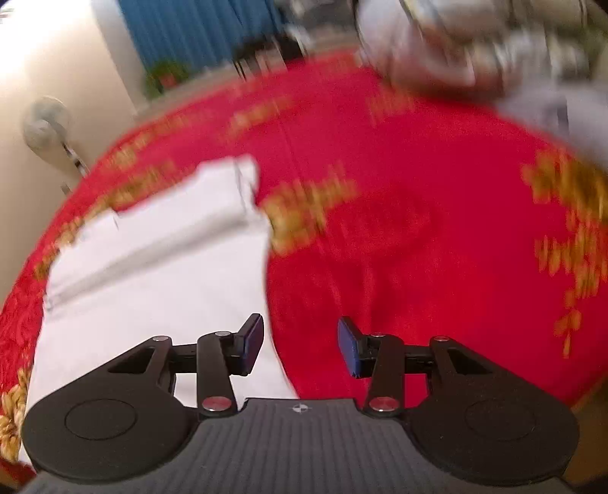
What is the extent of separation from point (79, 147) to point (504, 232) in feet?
8.501

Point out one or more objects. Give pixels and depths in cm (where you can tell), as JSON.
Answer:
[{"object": "blanket", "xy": [399, 247], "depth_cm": 29.5}, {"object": "quilt", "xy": [474, 49], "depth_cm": 42.1}, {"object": "standing fan", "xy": [45, 121]}, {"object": "potted plant", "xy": [167, 76], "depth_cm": 183.6}]

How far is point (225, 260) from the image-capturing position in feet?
1.131

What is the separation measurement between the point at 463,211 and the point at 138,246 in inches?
18.16

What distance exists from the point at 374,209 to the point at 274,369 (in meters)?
0.223

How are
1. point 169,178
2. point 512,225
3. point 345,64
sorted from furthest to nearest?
point 345,64, point 169,178, point 512,225

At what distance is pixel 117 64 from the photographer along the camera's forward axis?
1473mm

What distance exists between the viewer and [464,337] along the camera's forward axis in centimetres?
21.3

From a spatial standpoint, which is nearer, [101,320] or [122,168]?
[101,320]

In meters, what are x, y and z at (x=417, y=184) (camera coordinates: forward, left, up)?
(0.365, -0.162, 0.096)

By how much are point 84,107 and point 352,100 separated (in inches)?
82.09

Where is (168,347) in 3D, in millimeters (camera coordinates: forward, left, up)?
(83, 44, -31)

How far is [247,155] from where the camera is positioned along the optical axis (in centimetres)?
57.1

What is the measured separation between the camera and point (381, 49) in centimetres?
62.0

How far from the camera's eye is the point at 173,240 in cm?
37.4

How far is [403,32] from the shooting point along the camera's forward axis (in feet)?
1.581

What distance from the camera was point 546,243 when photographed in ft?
0.795

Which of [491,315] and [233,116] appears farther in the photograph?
[233,116]
